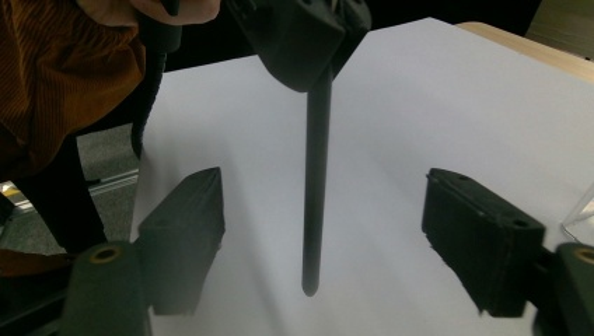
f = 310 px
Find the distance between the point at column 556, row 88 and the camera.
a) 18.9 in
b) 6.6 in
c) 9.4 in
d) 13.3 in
d) 13.3 in
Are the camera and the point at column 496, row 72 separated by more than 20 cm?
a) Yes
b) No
a) Yes
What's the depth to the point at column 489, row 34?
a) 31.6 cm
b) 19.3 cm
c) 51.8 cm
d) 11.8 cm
c) 51.8 cm
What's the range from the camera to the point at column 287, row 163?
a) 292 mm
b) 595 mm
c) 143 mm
a) 292 mm
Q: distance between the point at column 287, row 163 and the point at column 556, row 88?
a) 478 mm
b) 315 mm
b) 315 mm
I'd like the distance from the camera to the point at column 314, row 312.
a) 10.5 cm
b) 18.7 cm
b) 18.7 cm
